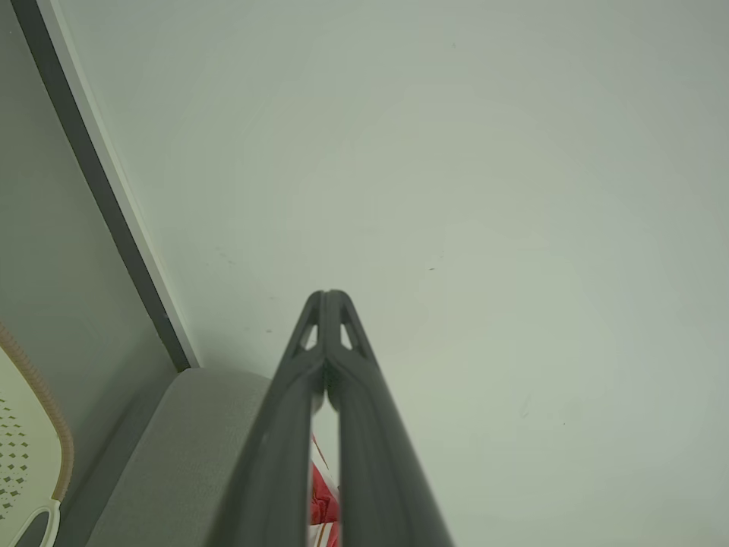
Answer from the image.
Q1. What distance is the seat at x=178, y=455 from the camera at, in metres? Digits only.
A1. 0.566

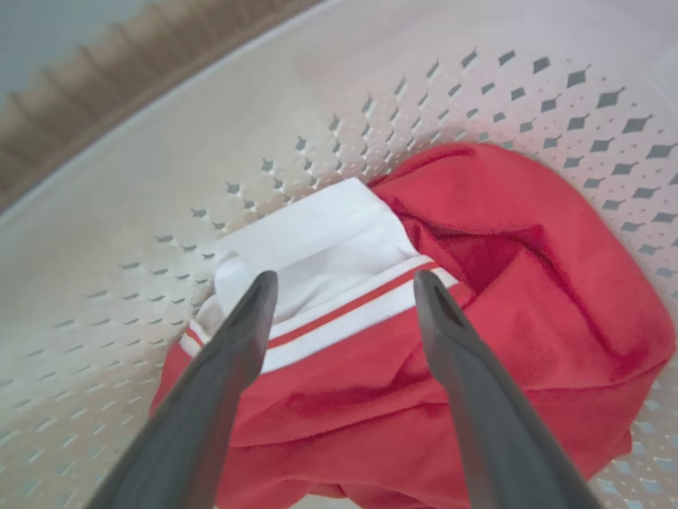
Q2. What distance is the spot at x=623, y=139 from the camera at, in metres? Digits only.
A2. 0.119

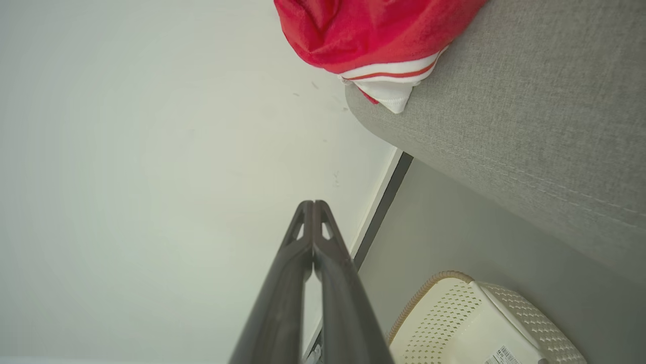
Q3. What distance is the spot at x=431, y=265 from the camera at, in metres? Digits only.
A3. 0.631

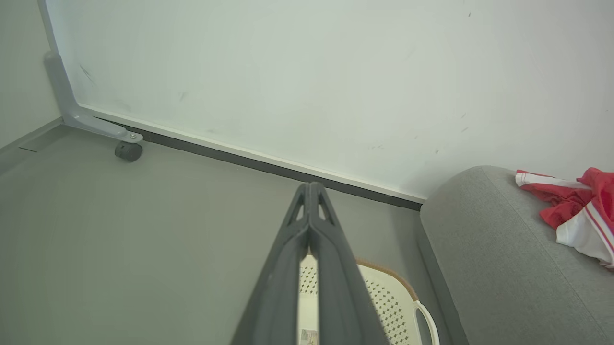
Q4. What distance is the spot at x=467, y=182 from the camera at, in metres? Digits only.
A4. 0.598

